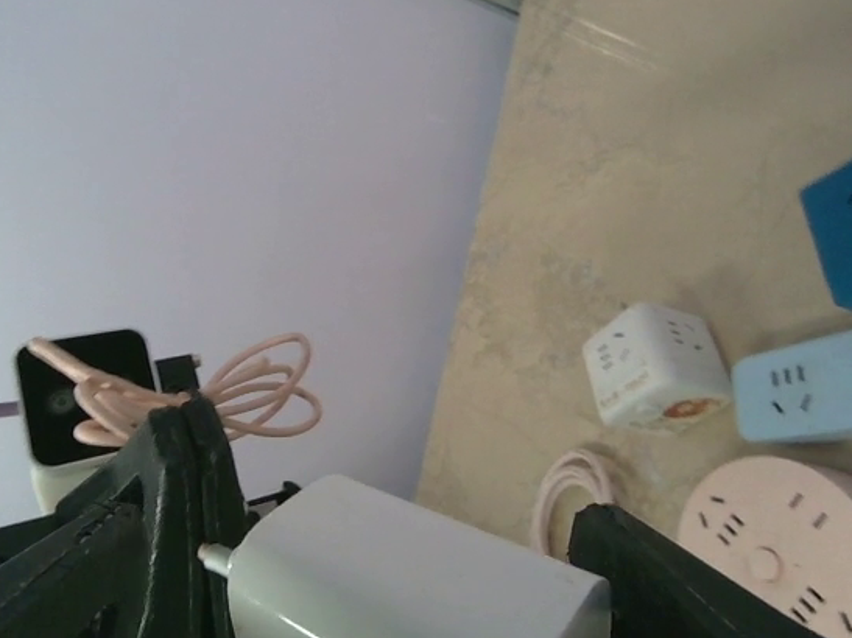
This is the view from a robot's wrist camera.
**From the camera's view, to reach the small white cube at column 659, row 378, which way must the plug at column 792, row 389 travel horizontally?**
Left.

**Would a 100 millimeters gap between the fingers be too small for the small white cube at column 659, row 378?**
No.

